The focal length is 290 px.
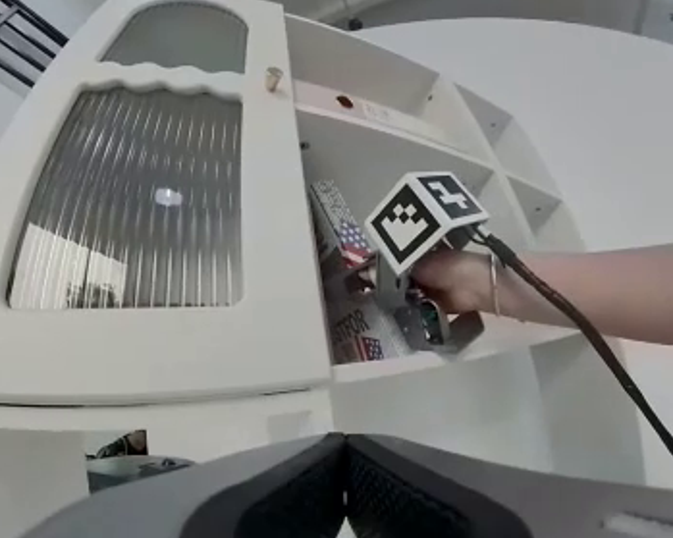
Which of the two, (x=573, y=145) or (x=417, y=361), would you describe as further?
(x=573, y=145)

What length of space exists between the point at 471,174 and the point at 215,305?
502 mm

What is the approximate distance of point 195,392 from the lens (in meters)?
0.167

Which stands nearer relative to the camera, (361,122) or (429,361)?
(429,361)

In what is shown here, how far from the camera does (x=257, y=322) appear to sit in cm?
20.2

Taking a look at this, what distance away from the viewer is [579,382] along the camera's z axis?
1.820 ft

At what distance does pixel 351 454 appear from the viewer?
0.301ft

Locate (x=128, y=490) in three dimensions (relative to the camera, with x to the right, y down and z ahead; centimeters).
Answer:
(-5.6, 5.8, 5.4)

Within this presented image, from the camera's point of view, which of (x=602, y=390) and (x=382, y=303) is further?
(x=602, y=390)

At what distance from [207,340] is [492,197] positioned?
534mm

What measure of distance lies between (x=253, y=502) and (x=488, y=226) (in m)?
0.570

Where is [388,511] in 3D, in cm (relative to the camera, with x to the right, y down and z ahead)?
(1.6, 7.5, 7.2)

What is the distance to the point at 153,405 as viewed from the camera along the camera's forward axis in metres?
0.160

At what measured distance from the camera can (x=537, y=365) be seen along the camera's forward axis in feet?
2.184

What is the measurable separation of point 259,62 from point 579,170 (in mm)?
957

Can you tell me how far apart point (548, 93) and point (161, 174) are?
1.343 meters

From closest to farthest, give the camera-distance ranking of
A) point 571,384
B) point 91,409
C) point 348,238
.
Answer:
point 91,409 → point 348,238 → point 571,384

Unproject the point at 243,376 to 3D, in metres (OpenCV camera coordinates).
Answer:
(-0.063, 0.072, 0.182)

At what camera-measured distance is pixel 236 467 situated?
73 millimetres

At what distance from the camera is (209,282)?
20.6 centimetres

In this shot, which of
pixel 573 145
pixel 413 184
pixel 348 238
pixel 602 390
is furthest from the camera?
pixel 573 145

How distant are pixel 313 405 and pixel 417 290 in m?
0.158

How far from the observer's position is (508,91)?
0.988 metres
